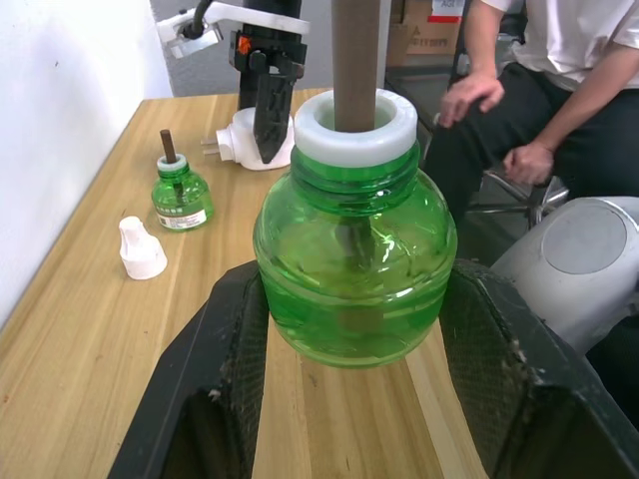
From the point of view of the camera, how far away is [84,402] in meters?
0.20

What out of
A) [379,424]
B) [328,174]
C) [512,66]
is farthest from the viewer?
[512,66]

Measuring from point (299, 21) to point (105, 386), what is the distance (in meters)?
0.28

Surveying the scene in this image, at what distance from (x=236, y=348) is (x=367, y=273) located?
2.6 centimetres

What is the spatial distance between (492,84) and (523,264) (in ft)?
2.10

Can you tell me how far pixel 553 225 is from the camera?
325mm

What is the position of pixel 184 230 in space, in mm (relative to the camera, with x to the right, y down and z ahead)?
(-102, -5, 300)

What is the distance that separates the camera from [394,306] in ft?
0.25

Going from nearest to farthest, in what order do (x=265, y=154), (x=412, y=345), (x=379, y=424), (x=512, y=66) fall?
(x=412, y=345) → (x=379, y=424) → (x=265, y=154) → (x=512, y=66)

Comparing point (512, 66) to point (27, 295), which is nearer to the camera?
point (27, 295)

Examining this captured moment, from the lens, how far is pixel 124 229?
247 mm

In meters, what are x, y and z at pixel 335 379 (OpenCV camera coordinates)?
(0.010, 0.077, 0.208)

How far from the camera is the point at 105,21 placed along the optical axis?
42.4cm

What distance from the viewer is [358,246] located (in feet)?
0.23

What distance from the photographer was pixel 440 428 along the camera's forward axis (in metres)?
0.19

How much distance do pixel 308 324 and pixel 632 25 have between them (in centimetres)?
97.3

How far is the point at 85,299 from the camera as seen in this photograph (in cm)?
25.3

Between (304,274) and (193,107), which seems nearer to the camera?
(304,274)

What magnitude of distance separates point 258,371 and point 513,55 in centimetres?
107.4

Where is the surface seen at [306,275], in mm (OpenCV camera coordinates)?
(-2, 7, 73)

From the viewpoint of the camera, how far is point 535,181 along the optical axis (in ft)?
2.81

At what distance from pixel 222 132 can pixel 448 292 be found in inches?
12.36
